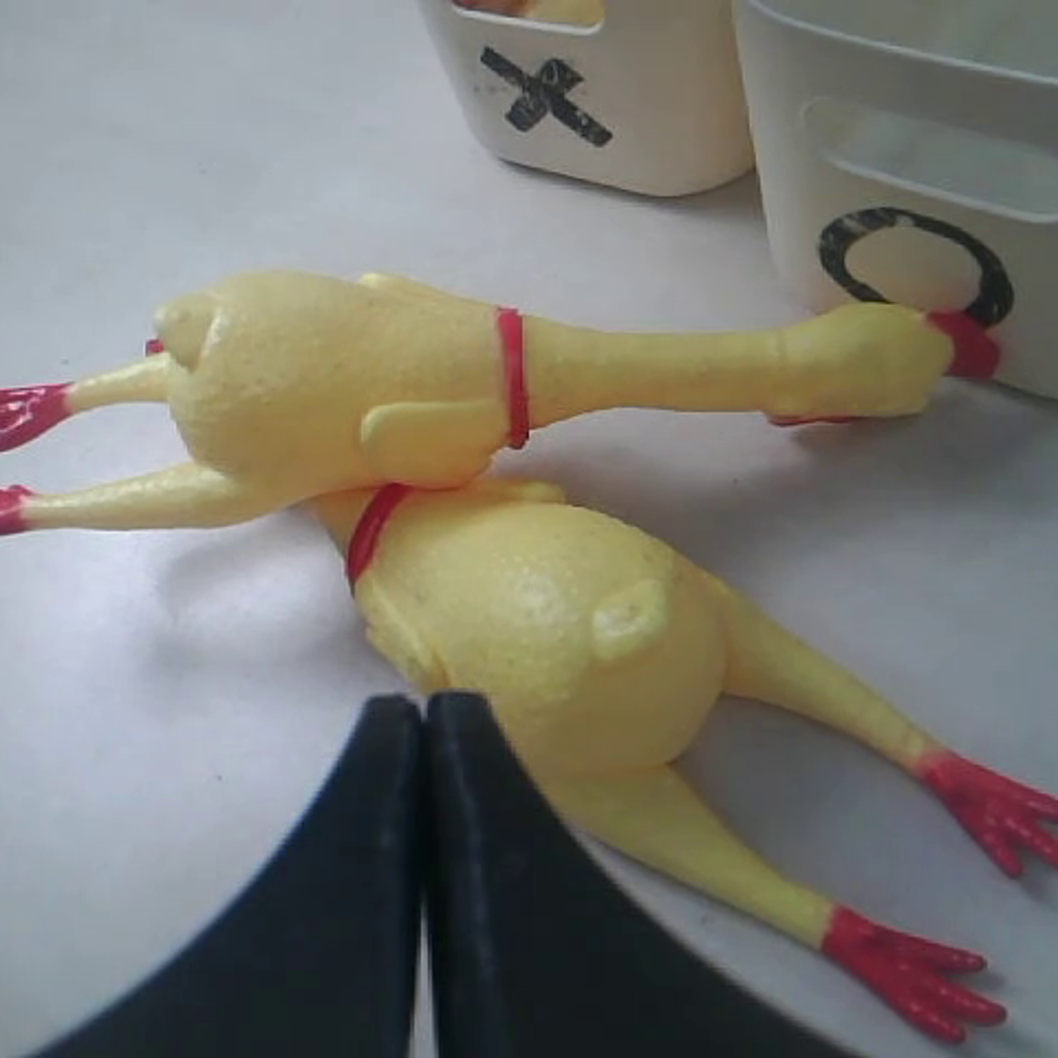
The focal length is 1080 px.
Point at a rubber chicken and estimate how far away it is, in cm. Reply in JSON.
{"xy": [519, 596], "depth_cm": 31.5}
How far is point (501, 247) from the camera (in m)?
0.495
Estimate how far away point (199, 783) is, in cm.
39.9
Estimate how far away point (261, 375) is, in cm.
34.1
